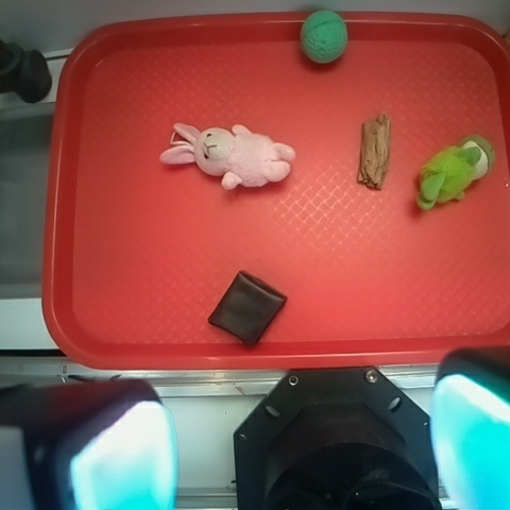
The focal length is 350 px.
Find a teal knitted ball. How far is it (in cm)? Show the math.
Position in the image: (324, 35)
Edges: (301, 37), (347, 37)
Size in the image = 347 − 301 = 46 px
Physical size ≈ 4.0 cm
Depth = focal length × physical size / size in the image = 350 × 4.0 / 46 = 30.4 cm
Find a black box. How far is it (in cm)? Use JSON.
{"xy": [247, 307], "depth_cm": 26.7}
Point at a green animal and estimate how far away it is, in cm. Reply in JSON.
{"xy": [453, 172], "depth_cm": 26.7}
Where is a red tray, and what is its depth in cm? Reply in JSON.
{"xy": [302, 320], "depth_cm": 28.9}
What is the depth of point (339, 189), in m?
0.300
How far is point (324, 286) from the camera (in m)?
0.292
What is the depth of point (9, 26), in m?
0.285
